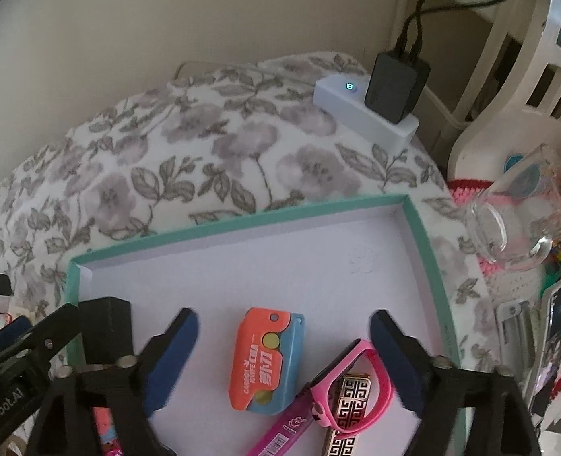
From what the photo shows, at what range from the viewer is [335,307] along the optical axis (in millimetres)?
168

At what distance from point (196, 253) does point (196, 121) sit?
0.164 metres

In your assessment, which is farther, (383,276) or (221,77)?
(221,77)

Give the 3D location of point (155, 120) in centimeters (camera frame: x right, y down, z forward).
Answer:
(-16.0, -14.0, 26.8)

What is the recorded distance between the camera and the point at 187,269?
184 mm

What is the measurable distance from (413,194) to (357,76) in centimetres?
20.6

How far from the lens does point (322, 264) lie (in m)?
0.182

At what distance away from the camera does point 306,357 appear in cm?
15.4

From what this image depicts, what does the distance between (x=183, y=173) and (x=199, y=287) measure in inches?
4.51

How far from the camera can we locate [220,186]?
0.711ft

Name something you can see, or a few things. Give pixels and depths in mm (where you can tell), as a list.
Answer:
- teal-rimmed white tray (236,223): 172 mm
- gold-patterned lighter (339,455)
- pink watch band (347,386)
- black charger (397,86): 175 mm
- white power strip (363,113): 221 mm
- pink lead case (277,436): 120 mm

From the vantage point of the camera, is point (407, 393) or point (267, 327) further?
point (267, 327)

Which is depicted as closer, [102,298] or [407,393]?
[407,393]

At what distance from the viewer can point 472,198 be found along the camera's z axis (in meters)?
0.213

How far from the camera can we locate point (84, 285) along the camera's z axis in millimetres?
171

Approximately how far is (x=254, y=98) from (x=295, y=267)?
0.697 ft

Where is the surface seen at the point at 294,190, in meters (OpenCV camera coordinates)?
(0.012, -0.032, 0.213)

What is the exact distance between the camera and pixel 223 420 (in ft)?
0.439
